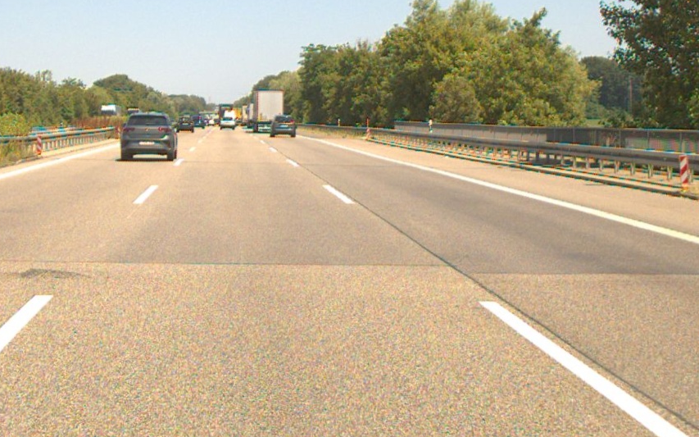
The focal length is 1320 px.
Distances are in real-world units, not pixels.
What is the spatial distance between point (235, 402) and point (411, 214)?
540 inches

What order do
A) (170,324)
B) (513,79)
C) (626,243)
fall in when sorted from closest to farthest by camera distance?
(170,324), (626,243), (513,79)

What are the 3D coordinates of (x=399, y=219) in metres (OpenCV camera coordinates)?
(0.74, 0.01, 20.03)

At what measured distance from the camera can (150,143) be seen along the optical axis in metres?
41.2

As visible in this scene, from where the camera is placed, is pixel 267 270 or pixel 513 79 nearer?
pixel 267 270

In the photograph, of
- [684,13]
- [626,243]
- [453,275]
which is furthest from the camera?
[684,13]

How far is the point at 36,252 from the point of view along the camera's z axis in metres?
14.7

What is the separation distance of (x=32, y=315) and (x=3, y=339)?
104 cm

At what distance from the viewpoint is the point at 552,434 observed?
6.74 meters

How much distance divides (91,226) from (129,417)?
465 inches

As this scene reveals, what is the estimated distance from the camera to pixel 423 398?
7.47 metres

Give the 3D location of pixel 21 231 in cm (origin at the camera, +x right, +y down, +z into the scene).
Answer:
(-437, 17, 1749)

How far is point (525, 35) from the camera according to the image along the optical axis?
79.4 meters

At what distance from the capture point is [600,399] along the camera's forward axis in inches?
296

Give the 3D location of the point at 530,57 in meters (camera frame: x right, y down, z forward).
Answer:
(10.63, -9.00, 78.22)

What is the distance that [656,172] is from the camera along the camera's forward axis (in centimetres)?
3130

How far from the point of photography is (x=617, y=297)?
39.0 ft

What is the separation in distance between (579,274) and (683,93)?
25488mm

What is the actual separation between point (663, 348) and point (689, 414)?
2113 millimetres

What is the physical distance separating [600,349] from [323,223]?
33.2 feet

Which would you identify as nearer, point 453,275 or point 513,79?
point 453,275

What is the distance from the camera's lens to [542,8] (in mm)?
78992
